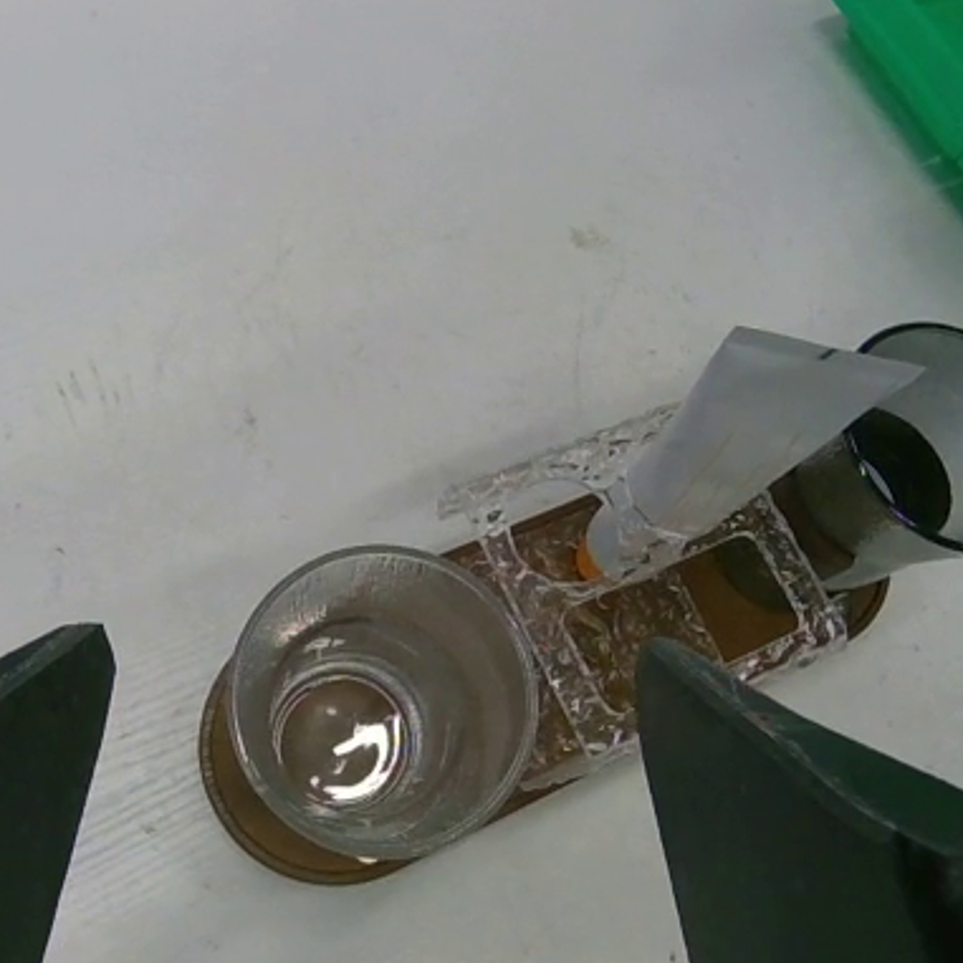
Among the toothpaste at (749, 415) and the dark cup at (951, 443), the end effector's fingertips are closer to the toothpaste.
